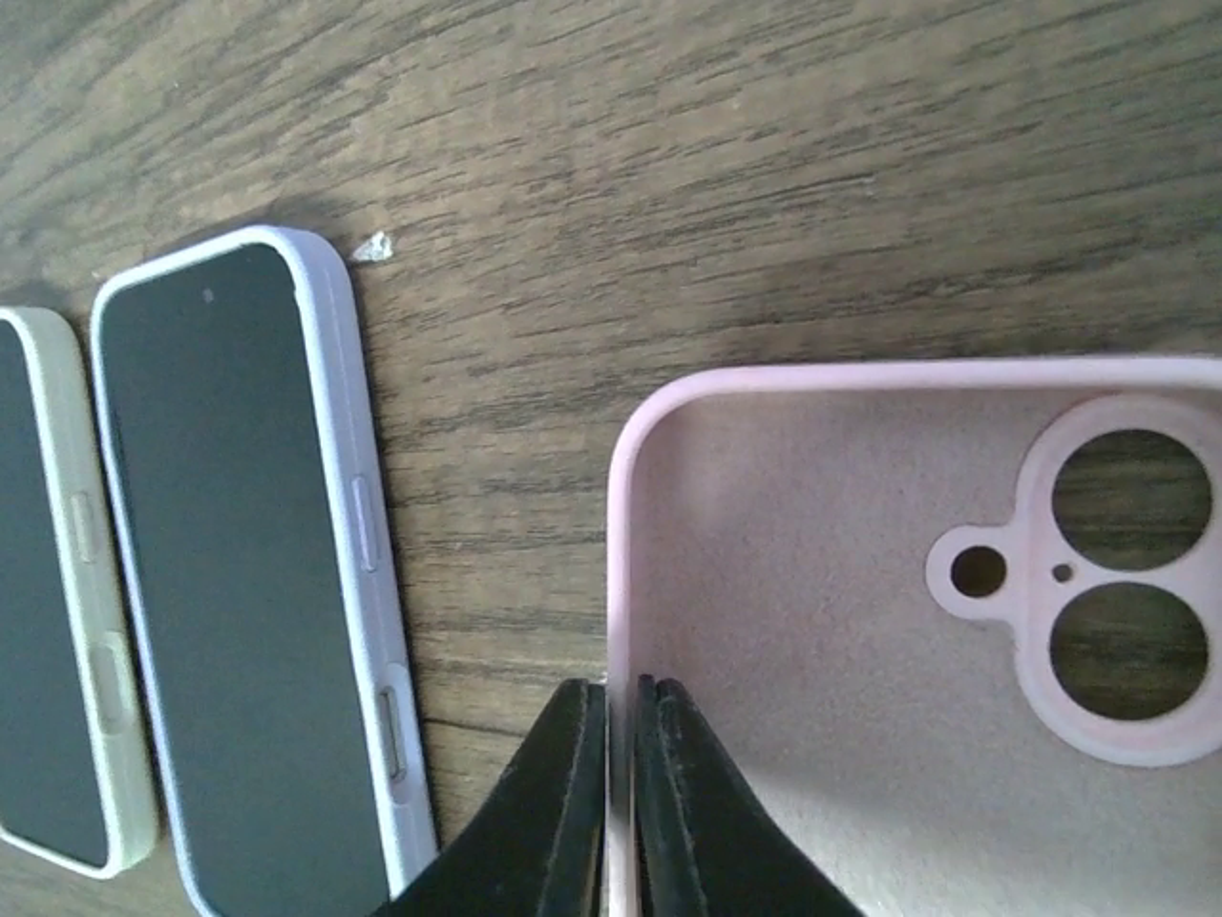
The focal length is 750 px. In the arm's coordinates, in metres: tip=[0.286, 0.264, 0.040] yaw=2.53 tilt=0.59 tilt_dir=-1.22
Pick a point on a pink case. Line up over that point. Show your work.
Pink case: at (795, 507)
Where the gripper would land: (619, 727)
Offset right in the image ≈ 0.016 m
Offset up in the image ≈ 0.027 m
Image right, in the arm's axes = (cos(yaw), sin(yaw)) = (cos(2.53), sin(2.53)) = (-0.819, 0.574)
Image up, in the arm's axes = (-sin(yaw), cos(yaw)) = (-0.574, -0.819)
Move = offset right · image right + offset up · image up = 0.016 · (-0.819, 0.574) + 0.027 · (-0.574, -0.819) = (-0.029, -0.013) m
Target = tip + move = (0.286, 0.264) + (-0.029, -0.013) = (0.257, 0.251) m
Length of the move = √((-0.029)² + (-0.013)²) = 0.032 m
Lined up before the move (within 0.02 m)? 0.032 ≥ 0.02, so no
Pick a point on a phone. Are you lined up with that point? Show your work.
Phone: at (79, 803)
Where the gripper would land: (619, 727)
Offset right in the image ≈ -0.170 m
Offset up in the image ≈ -0.068 m
Image right, in the arm's axes = (cos(yaw), sin(yaw)) = (cos(2.53), sin(2.53)) = (-0.819, 0.574)
Image up, in the arm's axes = (-sin(yaw), cos(yaw)) = (-0.574, -0.819)
Move = offset right · image right + offset up · image up = -0.170 · (-0.819, 0.574) + (-0.068) · (-0.574, -0.819) = (0.178, -0.042) m
Target = tip + move = (0.286, 0.264) + (0.178, -0.042) = (0.464, 0.222) m
Length of the move = √(0.178² + (-0.042)²) = 0.183 m
Lined up (within 0.02 m)? 0.183 ≥ 0.02, so no
